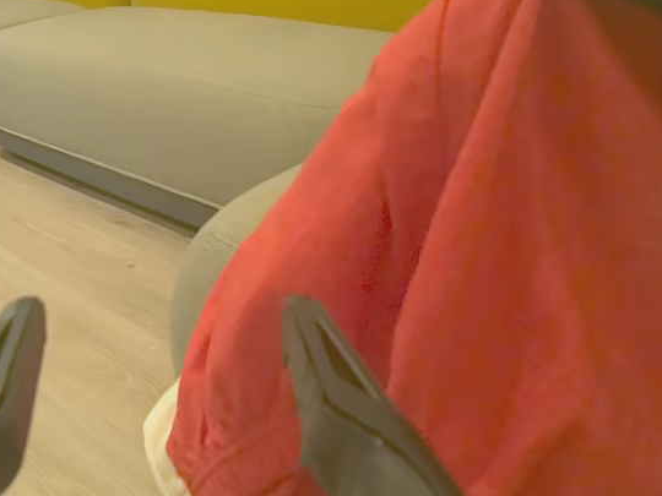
the spot at pixel column 102, row 319 or the spot at pixel column 350, row 48 farther away: the spot at pixel column 350, row 48
distance camera to the spot at pixel column 487, row 26: 13.3 cm
Distance (the spot at pixel column 15, row 94, the spot at pixel column 102, row 319): 80.0 cm
distance from camera to the spot at pixel column 202, row 274: 59.8 cm
the spot at pixel column 80, row 474 observed depth: 72.0 cm
line length the spot at pixel column 202, row 274 to the spot at pixel column 81, row 325: 49.4 cm
